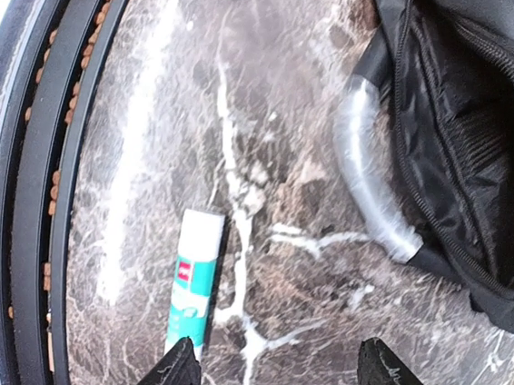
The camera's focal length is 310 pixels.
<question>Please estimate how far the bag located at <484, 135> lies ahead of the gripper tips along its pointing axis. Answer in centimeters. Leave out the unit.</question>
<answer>8.8</answer>
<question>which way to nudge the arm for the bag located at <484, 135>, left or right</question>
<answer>right</answer>
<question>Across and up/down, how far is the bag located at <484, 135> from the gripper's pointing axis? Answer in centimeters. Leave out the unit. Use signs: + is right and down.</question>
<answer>11.6, -5.6</answer>
